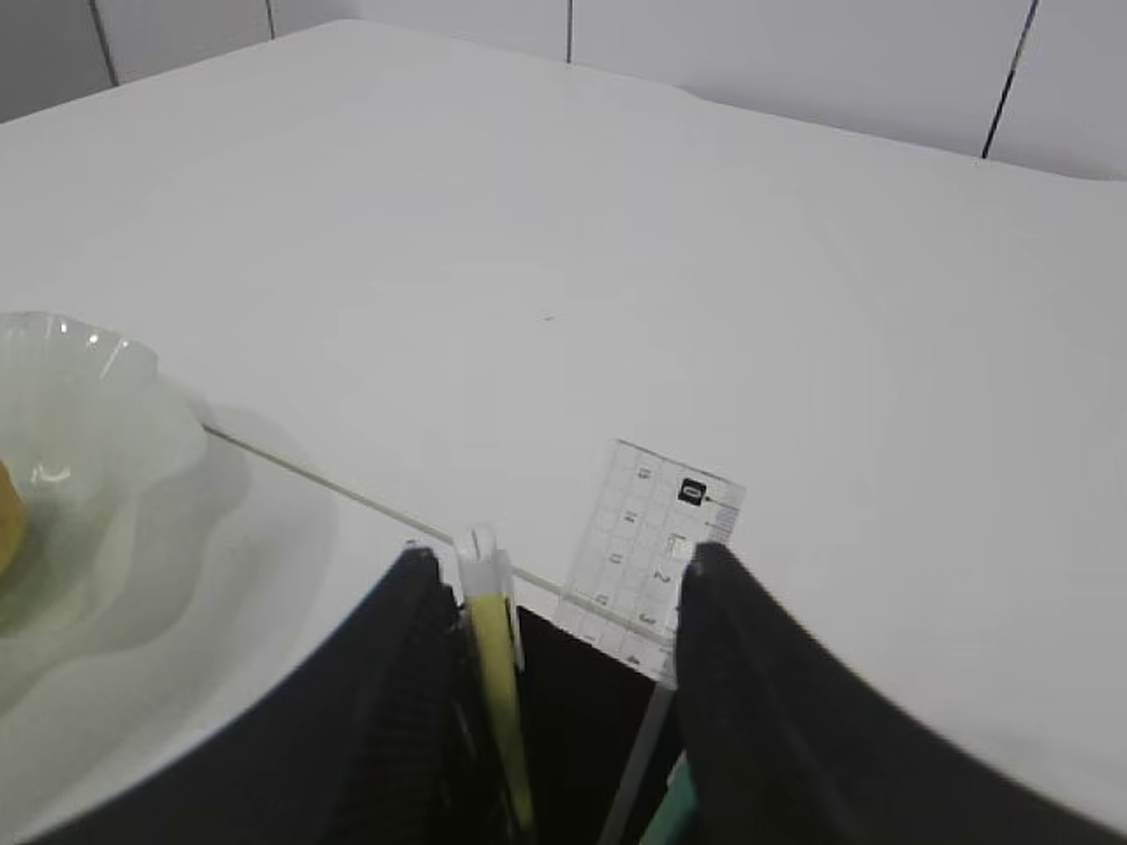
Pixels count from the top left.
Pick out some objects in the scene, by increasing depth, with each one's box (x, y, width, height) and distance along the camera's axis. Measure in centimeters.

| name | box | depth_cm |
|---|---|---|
| yellow and white pen | [454, 526, 80, 315] | 18.5 |
| yellow fruit | [0, 463, 26, 111] | 31.9 |
| white bowl | [0, 313, 206, 330] | 36.3 |

